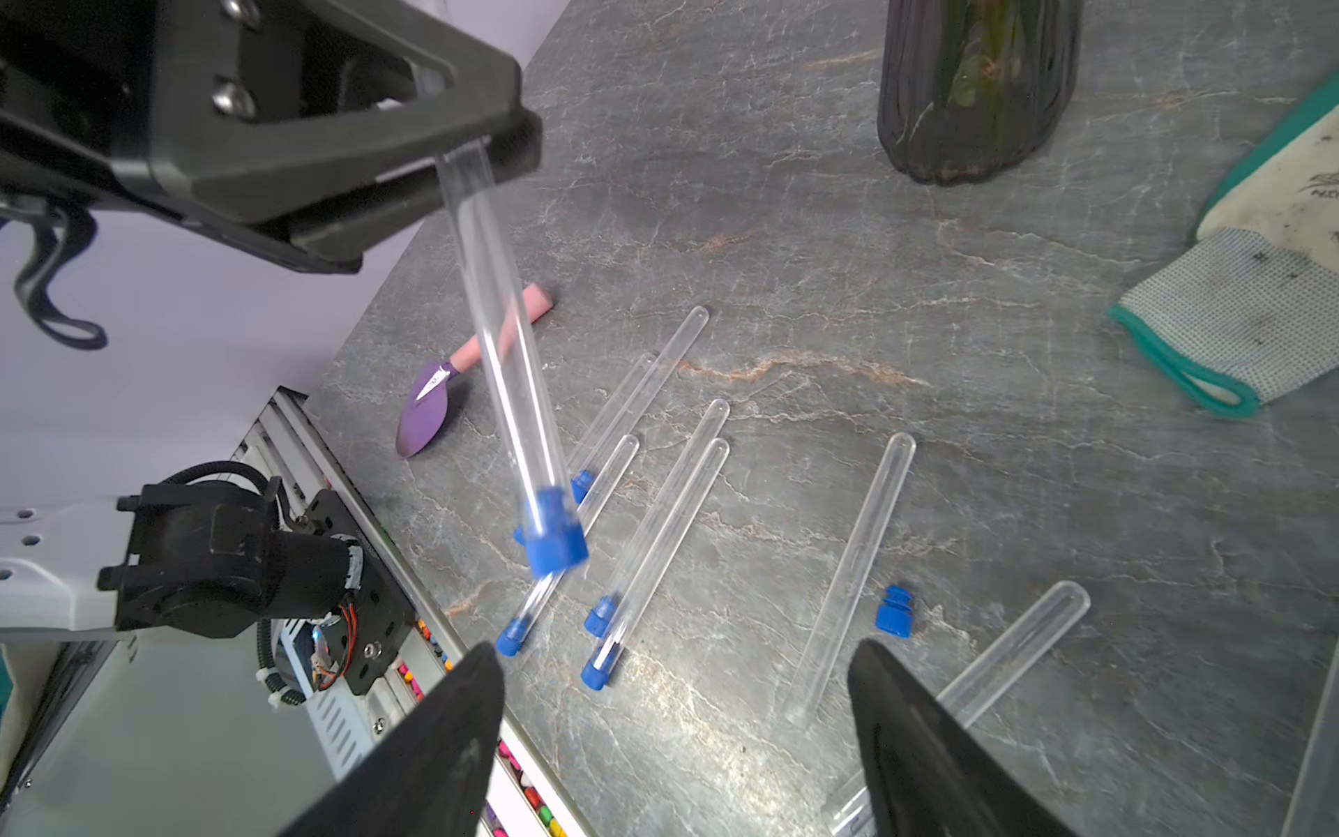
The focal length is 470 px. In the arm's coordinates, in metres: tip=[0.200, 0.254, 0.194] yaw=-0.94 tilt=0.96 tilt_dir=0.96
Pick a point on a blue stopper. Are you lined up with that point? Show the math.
Blue stopper: pixel (895, 620)
Spot straight below the gripper: (821, 653)
Gap right in the picture ≈ 0.038 m
Gap up in the picture ≈ 0.014 m
Picture right, in the arm's axes = (cos(yaw), sin(yaw)) = (cos(-0.94), sin(-0.94)) = (0.590, -0.808)
Picture up, in the arm's axes = (-sin(yaw), cos(yaw)) = (0.808, 0.590)
Move = gap right · picture right + gap up · picture up = 0.038 · (0.590, -0.808) + 0.014 · (0.808, 0.590) = (0.034, -0.022) m
Target = tip + move = (0.200, 0.254) + (0.034, -0.022) = (0.234, 0.232) m
Length of the move = √(0.034² + (-0.022)²) = 0.040 m
Lined up (within 0.02 m)? 0.040 ≥ 0.02, so no
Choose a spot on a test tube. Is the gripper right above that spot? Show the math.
Test tube: pixel (862, 547)
Spot straight below the gripper: (821, 653)
Gap right in the picture ≈ 0.027 m
Gap up in the picture ≈ 0.047 m
Picture right, in the arm's axes = (cos(yaw), sin(yaw)) = (cos(-0.94), sin(-0.94)) = (0.590, -0.808)
Picture up, in the arm's axes = (-sin(yaw), cos(yaw)) = (0.808, 0.590)
Move = gap right · picture right + gap up · picture up = 0.027 · (0.590, -0.808) + 0.047 · (0.808, 0.590) = (0.054, 0.006) m
Target = tip + move = (0.200, 0.254) + (0.054, 0.006) = (0.254, 0.260) m
Length of the move = √(0.054² + 0.006²) = 0.054 m
Lined up (within 0.02 m)? 0.054 ≥ 0.02, so no
